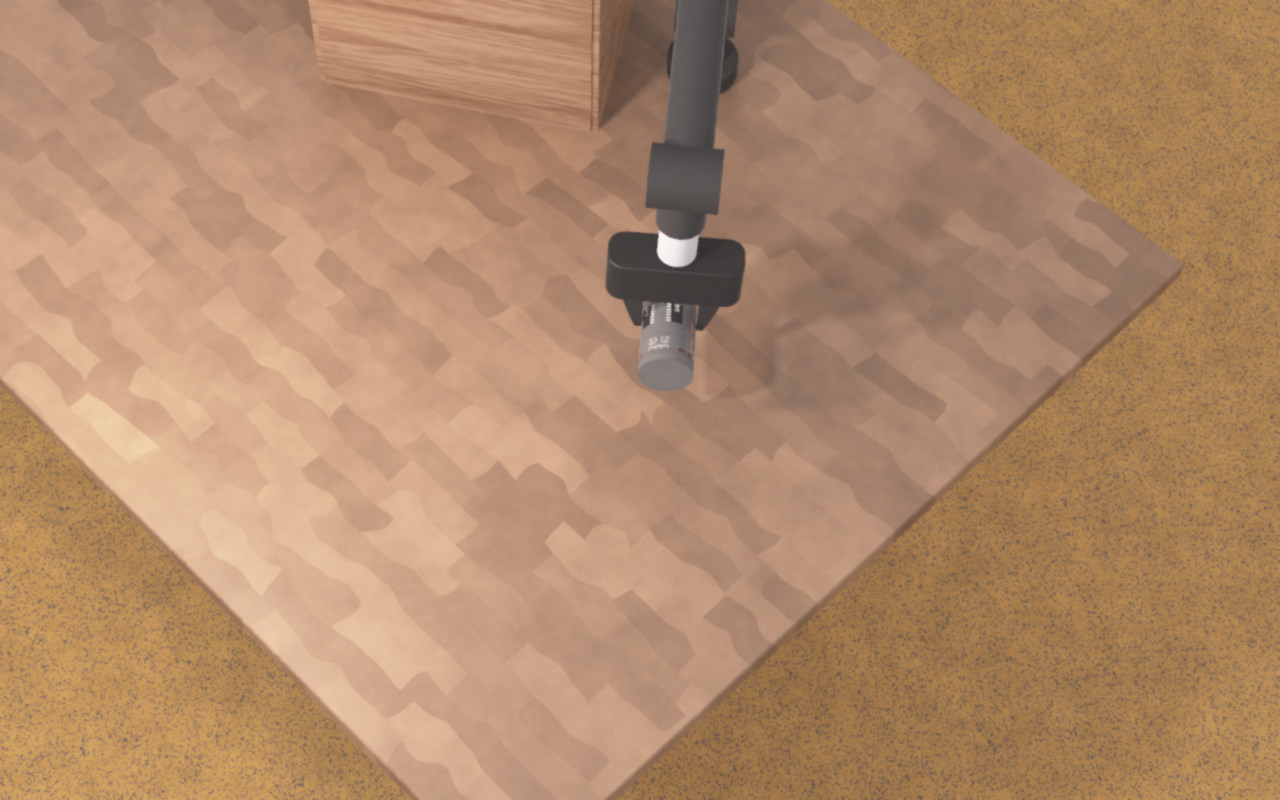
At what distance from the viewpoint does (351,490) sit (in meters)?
2.560

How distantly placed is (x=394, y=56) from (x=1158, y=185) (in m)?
1.671

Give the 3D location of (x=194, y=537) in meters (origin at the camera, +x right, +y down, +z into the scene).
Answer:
(-0.506, 0.156, 2.523)

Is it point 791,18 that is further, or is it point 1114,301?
point 791,18

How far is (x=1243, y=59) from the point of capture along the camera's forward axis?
4.096 meters

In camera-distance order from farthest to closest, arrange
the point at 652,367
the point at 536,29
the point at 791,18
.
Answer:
the point at 791,18, the point at 536,29, the point at 652,367

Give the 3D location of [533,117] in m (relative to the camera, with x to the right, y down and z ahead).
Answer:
(-0.137, -0.363, 2.849)

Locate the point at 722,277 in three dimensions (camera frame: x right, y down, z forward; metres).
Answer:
(0.090, -0.134, 2.422)

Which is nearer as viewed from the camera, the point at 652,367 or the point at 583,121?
the point at 652,367

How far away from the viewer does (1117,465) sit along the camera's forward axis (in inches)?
142.80

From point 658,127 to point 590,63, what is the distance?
16.0 cm

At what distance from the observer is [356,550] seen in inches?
99.19

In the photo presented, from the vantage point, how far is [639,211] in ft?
9.132

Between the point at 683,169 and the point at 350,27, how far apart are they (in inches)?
26.36

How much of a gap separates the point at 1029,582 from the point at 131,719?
1.405 meters

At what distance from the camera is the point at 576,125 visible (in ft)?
9.329

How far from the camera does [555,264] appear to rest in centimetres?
273.7

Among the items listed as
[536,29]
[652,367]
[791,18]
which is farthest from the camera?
[791,18]

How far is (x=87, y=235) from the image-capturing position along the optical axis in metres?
2.741

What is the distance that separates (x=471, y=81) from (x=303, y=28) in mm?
271

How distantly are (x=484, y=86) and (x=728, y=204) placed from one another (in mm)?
345

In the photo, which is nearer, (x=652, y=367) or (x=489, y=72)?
(x=652, y=367)

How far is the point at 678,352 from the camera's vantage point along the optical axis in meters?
2.493
